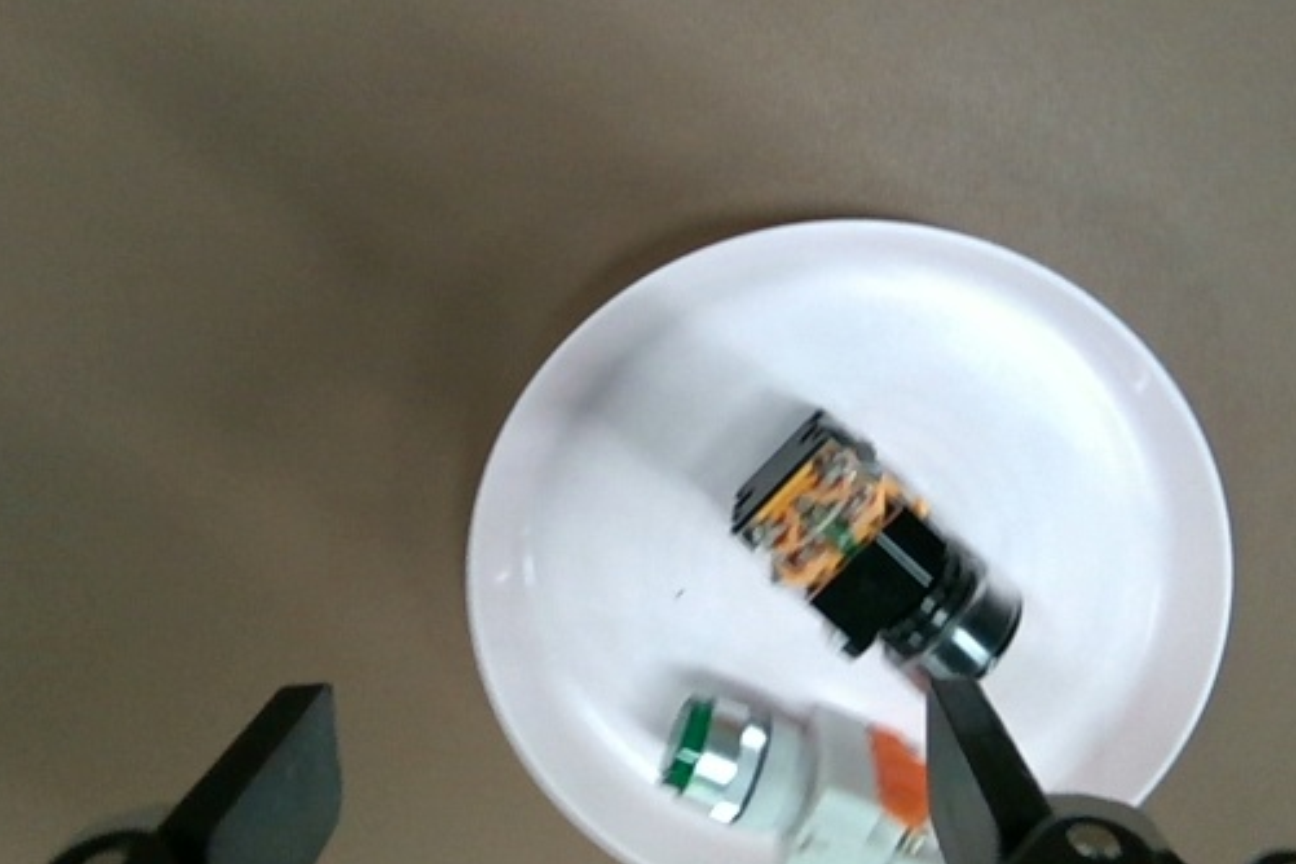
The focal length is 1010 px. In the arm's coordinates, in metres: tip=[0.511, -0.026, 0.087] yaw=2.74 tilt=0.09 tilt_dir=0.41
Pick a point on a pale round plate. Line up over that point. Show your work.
Pale round plate: at (950, 353)
Going straight down, the gripper lands at: (673, 505)
Gap right in the picture ≈ 0.067 m
Gap up in the picture ≈ 0.040 m
Picture right, in the arm's axes = (cos(yaw), sin(yaw)) = (cos(2.74), sin(2.74)) = (-0.920, 0.391)
Picture up, in the arm's axes = (-sin(yaw), cos(yaw)) = (-0.391, -0.920)
Move = gap right × picture right + gap up × picture up = 0.067 × (-0.920, 0.391) + 0.040 × (-0.391, -0.920) = (-0.077, -0.011) m
Target = tip + move = (0.511, -0.026) + (-0.077, -0.011) = (0.434, -0.037) m
Distance to move = √((-0.077)² + (-0.011)²) = 0.078 m
Already lined up (within 0.02 m)? 0.078 ≥ 0.02, so no
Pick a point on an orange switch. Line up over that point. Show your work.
Orange switch: at (862, 544)
Going straight down, the gripper lands at: (673, 505)
Gap right in the picture ≈ 0.045 m
Gap up in the picture ≈ 0.002 m
Picture right, in the arm's axes = (cos(yaw), sin(yaw)) = (cos(2.74), sin(2.74)) = (-0.920, 0.391)
Picture up, in the arm's axes = (-sin(yaw), cos(yaw)) = (-0.391, -0.920)
Move = gap right × picture right + gap up × picture up = 0.045 × (-0.920, 0.391) + 0.002 × (-0.391, -0.920) = (-0.042, 0.016) m
Target = tip + move = (0.511, -0.026) + (-0.042, 0.016) = (0.469, -0.010) m
Distance to move = √((-0.042)² + 0.016²) = 0.045 m
Already lined up (within 0.02 m)? 0.045 ≥ 0.02, so no
